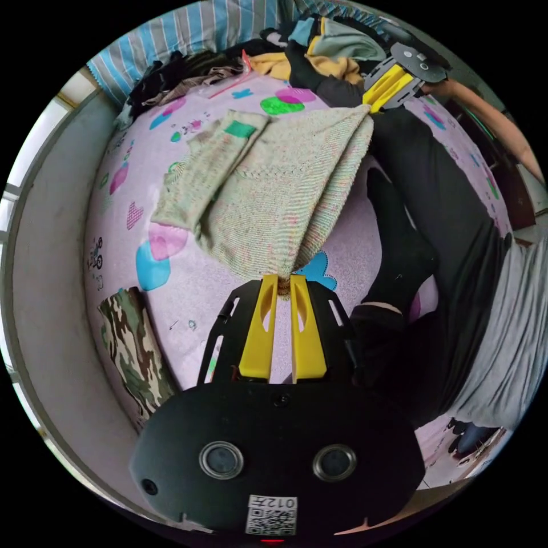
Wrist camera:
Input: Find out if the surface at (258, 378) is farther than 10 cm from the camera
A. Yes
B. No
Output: B. No
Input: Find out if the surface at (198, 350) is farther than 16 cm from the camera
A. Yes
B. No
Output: A. Yes
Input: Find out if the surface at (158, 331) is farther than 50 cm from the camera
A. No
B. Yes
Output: A. No
